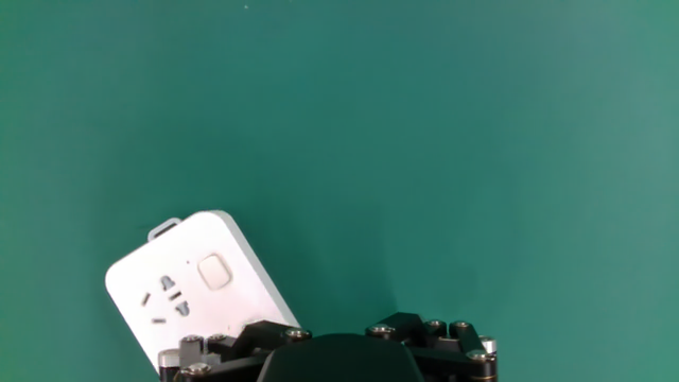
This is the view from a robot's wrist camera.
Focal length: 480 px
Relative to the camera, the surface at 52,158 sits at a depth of 11.4 inches.
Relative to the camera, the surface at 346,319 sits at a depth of 11.2 inches.
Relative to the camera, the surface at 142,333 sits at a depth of 10.3 inches.
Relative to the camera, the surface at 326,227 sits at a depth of 11.2 inches.
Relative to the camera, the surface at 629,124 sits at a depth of 11.1 inches.
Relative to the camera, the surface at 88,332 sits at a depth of 11.3 inches.
